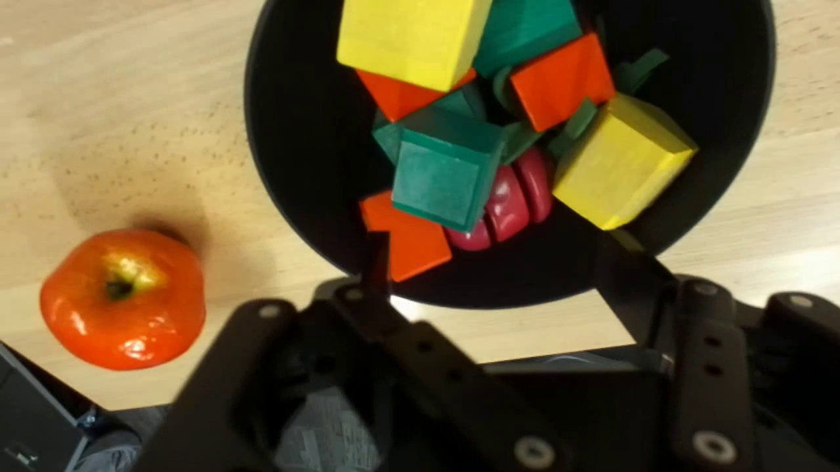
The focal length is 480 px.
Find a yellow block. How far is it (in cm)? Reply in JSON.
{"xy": [620, 166], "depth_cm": 17.0}
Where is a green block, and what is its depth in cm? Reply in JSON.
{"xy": [436, 180], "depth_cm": 16.6}
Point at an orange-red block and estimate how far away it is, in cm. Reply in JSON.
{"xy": [420, 249], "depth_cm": 19.7}
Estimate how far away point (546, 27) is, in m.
0.16
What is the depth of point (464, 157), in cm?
15.8
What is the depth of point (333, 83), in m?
0.19
